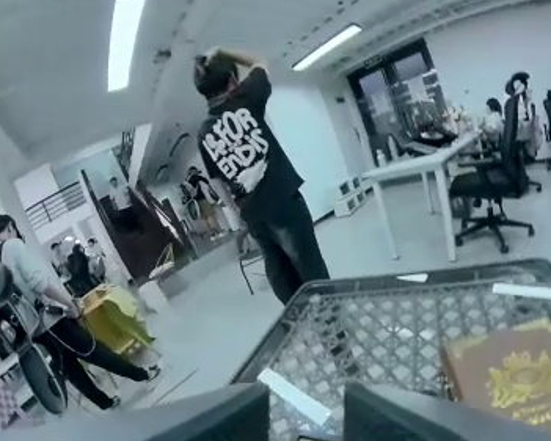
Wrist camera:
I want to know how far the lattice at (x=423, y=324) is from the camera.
about 33.9 centimetres
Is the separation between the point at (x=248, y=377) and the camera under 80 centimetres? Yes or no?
yes
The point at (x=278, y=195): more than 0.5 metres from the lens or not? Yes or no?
yes
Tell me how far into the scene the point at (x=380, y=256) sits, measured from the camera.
about 197.5 centimetres
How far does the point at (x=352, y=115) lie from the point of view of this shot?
about 493.4 centimetres
